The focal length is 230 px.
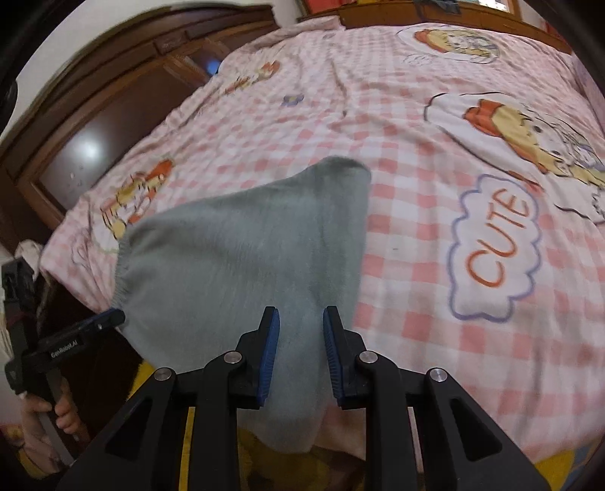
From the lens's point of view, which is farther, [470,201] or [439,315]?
[470,201]

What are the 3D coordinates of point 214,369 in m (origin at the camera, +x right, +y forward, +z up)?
(-0.030, 0.068, -0.039)

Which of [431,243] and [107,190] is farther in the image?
[107,190]

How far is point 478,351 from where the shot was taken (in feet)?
0.304

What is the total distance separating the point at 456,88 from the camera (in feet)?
0.830

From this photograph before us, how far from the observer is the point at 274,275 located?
0.155 meters

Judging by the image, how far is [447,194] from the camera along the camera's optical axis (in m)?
0.157

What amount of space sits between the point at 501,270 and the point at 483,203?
0.061 metres

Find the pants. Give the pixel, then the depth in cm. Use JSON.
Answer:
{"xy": [246, 246], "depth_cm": 17.4}

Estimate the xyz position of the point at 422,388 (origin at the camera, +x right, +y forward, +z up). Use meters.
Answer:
(0.042, 0.064, -0.047)

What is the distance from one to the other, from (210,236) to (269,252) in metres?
0.061

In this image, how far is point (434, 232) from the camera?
138mm

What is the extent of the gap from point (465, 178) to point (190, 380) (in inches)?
9.09

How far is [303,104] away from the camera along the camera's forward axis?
361 millimetres

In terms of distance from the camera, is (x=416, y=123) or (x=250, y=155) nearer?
(x=416, y=123)

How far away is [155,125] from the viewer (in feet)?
1.843

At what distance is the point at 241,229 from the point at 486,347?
7.50 inches

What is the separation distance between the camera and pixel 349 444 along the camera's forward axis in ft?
0.316
